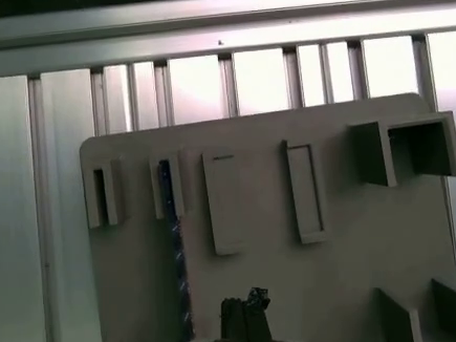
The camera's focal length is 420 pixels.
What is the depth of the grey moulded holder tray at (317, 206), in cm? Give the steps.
Actual size ≈ 21.1 cm
Edge pixels: (96, 279), (451, 231)
Size in the image = sqrt((451 - 96)^2 + (279 - 231)^2) = 358 px
Depth = focal length * actual size / size in the image = 420 * 21.1 / 358 = 24.8 cm
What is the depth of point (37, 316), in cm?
24.8
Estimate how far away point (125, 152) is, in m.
0.246
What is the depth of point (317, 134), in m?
0.244
